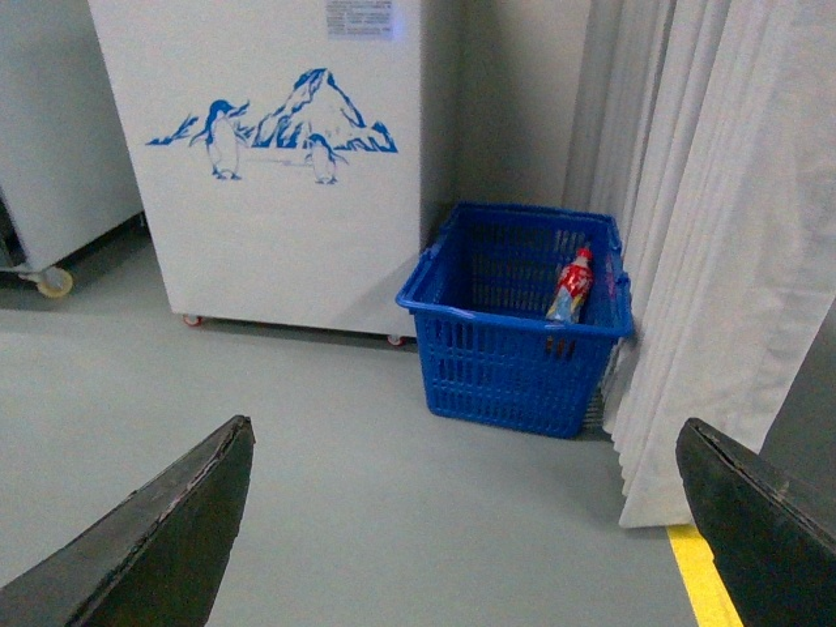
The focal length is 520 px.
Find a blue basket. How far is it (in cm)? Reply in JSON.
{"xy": [503, 366], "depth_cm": 76.7}
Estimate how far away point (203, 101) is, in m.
0.784
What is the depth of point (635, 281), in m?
0.693
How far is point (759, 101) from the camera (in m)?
0.411
